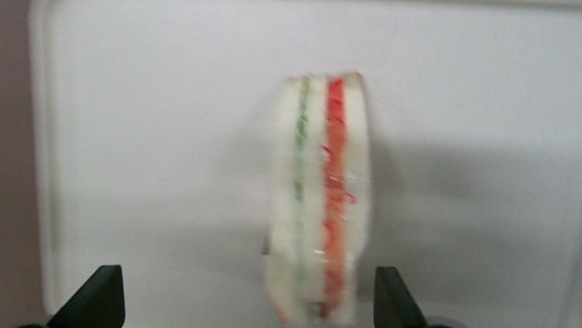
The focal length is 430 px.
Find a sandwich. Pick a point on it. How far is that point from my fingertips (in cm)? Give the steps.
Where the fingertips would meet: at (252, 272), depth ≈ 16.3 cm
Sandwich: at (316, 201), depth ≈ 21.6 cm
Forward = object depth - fingertip depth = 21.6 - 16.3 = 5.3 cm
Right of the fingertips ≈ 2.9 cm
Down from the fingertips ≈ -1.9 cm
Distance = √(forward² + right² + down²) = √(5.3² + 2.9² + (-1.9)²) = 6.3 cm
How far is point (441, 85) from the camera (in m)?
0.258
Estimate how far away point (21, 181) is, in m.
0.306
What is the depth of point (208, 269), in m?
0.299
